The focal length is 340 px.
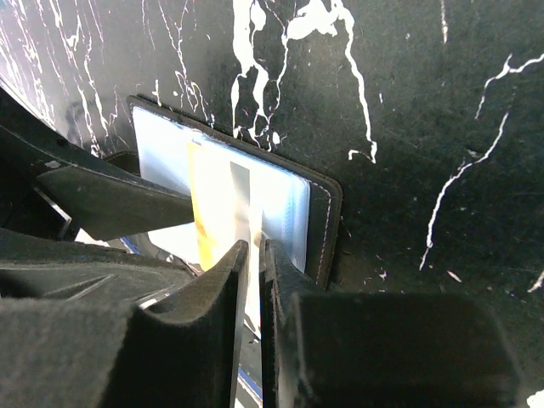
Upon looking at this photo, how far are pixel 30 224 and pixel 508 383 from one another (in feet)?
0.684

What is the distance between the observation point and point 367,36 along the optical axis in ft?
0.300

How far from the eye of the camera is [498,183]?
0.272 ft

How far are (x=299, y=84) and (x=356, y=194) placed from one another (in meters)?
0.042

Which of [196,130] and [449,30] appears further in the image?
[196,130]

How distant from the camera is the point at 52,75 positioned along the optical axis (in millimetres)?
313

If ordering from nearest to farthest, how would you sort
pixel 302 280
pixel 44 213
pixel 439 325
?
1. pixel 439 325
2. pixel 302 280
3. pixel 44 213

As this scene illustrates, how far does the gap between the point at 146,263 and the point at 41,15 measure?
0.822ft

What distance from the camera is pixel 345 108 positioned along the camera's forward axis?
0.105 meters

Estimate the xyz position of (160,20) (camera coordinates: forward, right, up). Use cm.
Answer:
(15.6, -5.3, 8.8)

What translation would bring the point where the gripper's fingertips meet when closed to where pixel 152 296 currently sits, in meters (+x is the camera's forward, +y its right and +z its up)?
(0.014, -0.051, -0.027)

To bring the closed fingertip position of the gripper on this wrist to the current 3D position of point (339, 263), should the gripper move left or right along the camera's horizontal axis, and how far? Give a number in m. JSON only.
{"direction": "right", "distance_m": 0.035}

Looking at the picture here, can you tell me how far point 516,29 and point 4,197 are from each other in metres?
0.208

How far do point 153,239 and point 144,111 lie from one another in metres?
0.099

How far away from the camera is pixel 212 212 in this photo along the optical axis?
0.574 ft

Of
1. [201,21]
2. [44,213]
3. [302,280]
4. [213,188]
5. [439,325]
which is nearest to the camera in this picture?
[439,325]

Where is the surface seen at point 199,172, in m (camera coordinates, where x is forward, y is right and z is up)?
(0.169, -0.037, 0.017)

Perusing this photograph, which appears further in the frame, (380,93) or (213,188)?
(213,188)

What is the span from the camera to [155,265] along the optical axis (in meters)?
0.153

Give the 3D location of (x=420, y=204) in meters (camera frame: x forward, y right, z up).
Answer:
(0.101, 0.045, 0.001)

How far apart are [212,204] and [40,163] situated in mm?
90

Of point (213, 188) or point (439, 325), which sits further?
point (213, 188)

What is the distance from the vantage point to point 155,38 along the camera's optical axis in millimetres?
165

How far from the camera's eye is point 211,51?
0.457 ft

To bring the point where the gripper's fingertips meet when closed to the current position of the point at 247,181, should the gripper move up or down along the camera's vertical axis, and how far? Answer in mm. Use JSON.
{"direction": "up", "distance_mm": 28}

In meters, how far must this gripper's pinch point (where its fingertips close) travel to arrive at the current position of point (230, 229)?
0.024

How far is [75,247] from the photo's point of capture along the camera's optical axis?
0.144m
